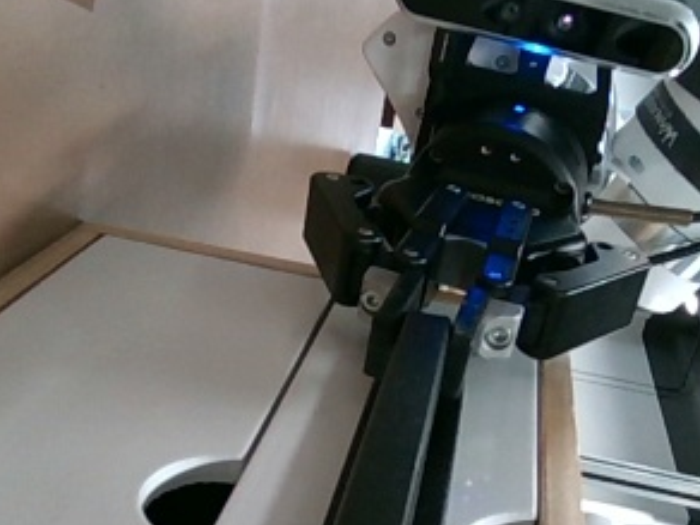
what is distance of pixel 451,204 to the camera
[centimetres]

Approx. 33.4 cm

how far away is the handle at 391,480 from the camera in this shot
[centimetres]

Approx. 19.8 cm

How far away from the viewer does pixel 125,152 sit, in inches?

Approx. 17.3 in

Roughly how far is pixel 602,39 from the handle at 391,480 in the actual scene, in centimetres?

Approx. 19.2 cm

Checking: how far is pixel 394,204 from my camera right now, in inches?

Approx. 13.4 in

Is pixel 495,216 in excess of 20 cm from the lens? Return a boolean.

True

